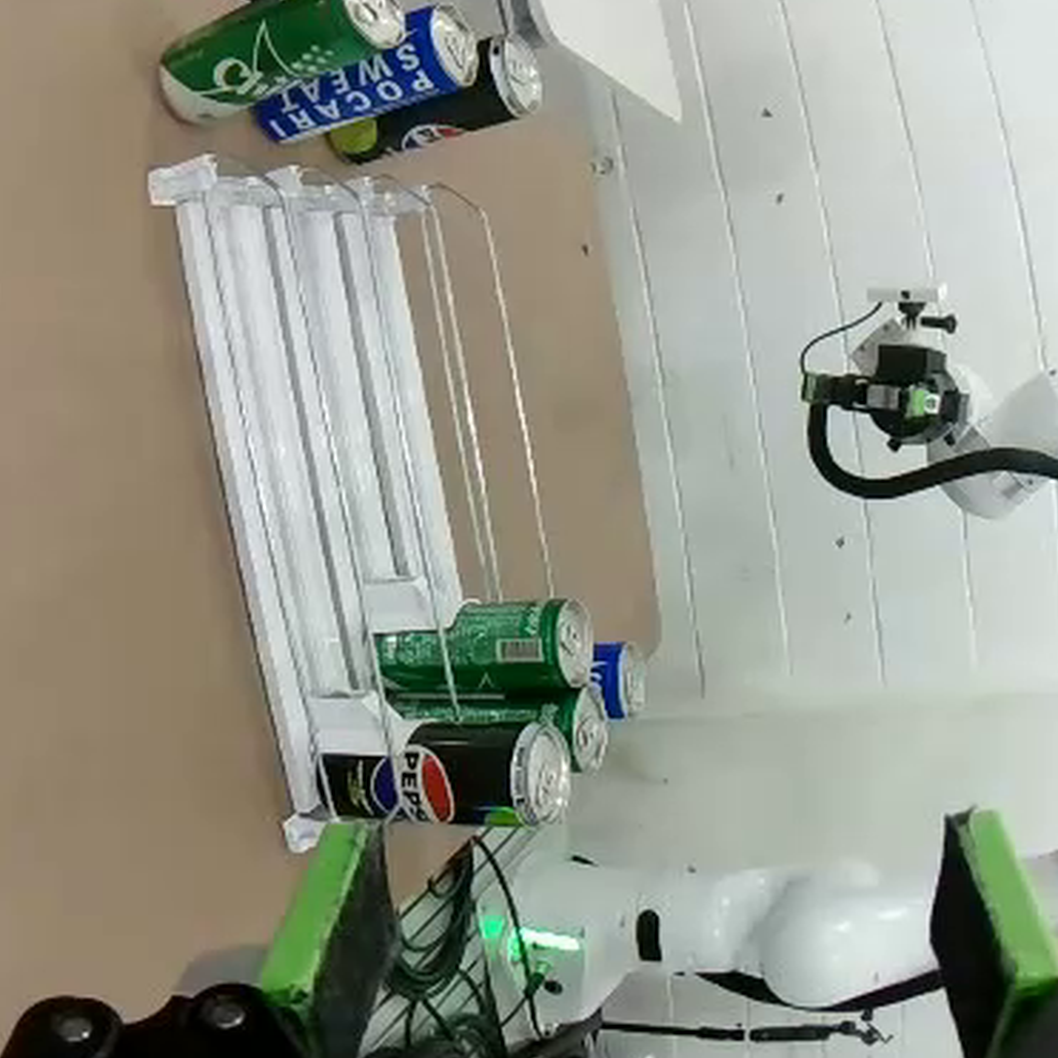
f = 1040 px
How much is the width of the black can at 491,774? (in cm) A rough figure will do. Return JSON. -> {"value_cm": 5}
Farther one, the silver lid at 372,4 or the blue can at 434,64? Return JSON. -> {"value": "blue can"}
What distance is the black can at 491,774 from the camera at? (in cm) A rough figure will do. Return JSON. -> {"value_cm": 51}
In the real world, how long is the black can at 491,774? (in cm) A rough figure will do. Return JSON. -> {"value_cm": 14}
